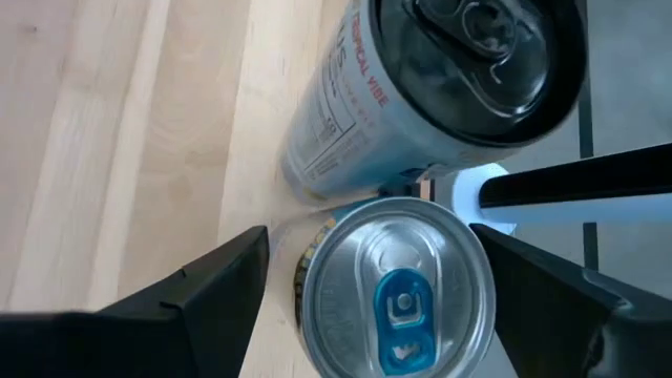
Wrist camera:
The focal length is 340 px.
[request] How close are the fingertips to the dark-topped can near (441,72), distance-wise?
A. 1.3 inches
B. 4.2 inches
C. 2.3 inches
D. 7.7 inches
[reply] C
